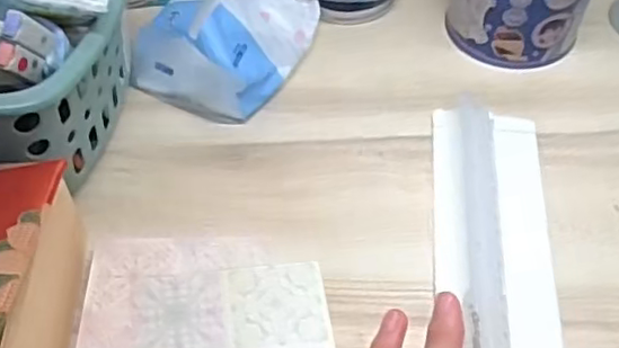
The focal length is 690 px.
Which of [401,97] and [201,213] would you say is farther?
[401,97]

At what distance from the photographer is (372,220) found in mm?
400

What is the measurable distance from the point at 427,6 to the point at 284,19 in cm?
11.3

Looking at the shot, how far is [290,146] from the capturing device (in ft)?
1.429

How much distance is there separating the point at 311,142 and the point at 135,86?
0.415 feet

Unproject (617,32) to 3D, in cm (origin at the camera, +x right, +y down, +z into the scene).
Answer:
(21.1, -9.8, 49.6)

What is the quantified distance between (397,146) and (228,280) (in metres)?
0.140

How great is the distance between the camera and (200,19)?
0.432 meters

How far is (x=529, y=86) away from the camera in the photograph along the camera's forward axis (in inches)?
18.11

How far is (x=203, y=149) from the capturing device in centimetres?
43.5

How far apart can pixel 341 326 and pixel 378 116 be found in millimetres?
152

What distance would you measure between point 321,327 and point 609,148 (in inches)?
8.39

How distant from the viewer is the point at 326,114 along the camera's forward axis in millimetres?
453

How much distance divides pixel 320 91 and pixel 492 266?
6.45 inches

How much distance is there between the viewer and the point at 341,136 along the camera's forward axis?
44.3 cm

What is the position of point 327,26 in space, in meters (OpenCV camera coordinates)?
(0.012, -0.106, 0.504)

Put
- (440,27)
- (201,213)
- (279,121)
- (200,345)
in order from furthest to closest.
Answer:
(440,27), (279,121), (201,213), (200,345)

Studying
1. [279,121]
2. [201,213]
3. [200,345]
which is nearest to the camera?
[200,345]

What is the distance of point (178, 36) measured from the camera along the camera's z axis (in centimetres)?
43.7

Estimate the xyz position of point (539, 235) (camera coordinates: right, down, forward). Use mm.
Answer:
(125, 34, 391)

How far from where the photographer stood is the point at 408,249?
0.388 metres

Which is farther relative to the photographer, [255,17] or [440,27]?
[440,27]

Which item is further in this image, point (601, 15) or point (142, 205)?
point (601, 15)
